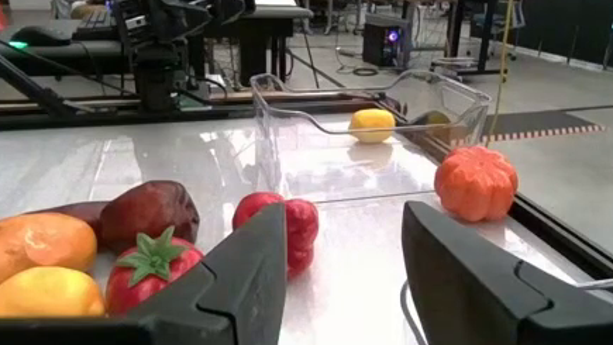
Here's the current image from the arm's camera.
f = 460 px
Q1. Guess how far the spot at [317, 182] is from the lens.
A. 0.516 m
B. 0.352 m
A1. A

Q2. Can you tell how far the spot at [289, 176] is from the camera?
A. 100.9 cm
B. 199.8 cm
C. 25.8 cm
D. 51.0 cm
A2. D

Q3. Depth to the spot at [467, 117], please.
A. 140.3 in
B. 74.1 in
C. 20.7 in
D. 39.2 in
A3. C

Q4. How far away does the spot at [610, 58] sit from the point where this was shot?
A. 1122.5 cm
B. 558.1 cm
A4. B

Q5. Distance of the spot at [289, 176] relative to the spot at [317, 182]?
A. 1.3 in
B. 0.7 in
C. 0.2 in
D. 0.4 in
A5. A

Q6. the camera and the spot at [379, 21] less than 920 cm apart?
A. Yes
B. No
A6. A

